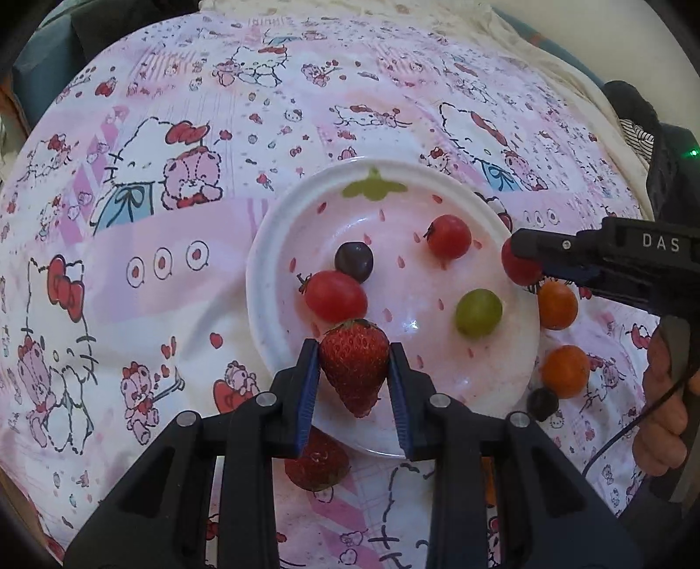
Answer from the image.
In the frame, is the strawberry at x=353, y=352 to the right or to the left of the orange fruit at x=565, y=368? left
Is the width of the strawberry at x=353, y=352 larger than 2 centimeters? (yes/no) yes
